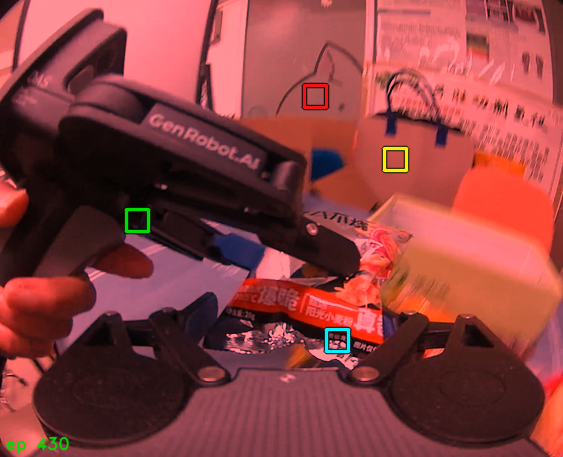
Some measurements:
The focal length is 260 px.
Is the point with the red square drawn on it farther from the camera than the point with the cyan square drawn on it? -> Yes.
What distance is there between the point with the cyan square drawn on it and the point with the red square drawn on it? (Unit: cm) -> Roughly 137.8 cm in a straight line.
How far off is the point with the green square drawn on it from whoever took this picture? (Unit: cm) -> It's 10.6 cm away.
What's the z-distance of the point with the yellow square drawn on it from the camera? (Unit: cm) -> Estimated at 83.4 cm.
